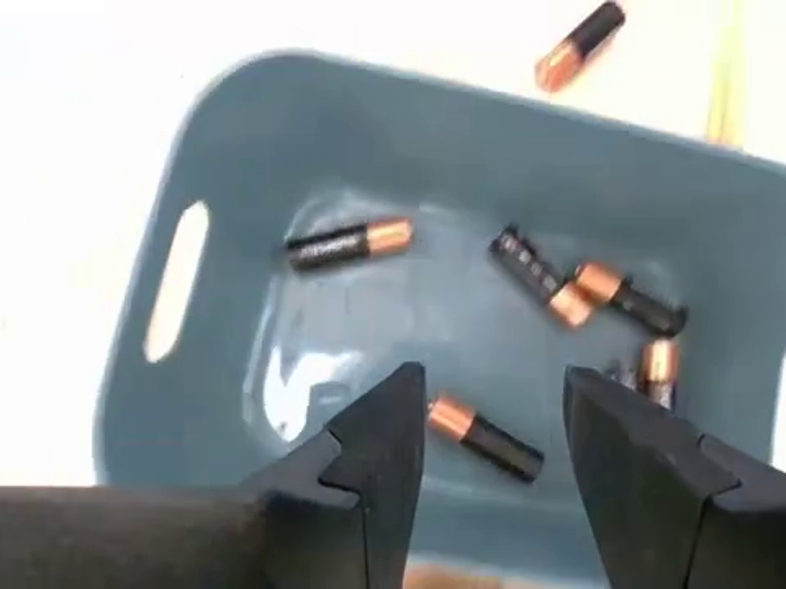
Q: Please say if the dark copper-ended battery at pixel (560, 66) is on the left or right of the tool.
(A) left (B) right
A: B
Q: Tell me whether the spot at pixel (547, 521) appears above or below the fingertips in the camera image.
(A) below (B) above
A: A
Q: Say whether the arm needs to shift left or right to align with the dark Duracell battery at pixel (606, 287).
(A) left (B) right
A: B
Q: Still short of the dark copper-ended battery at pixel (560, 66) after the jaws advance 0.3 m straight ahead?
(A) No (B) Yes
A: A
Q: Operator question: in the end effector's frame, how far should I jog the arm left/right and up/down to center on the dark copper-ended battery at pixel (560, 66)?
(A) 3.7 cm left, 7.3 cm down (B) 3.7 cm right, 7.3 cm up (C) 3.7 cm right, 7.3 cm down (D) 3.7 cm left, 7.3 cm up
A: B
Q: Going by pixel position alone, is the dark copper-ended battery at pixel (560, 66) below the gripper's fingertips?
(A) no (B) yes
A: A
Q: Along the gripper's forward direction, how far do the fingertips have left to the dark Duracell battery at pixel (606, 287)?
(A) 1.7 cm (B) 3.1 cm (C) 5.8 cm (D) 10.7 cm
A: D
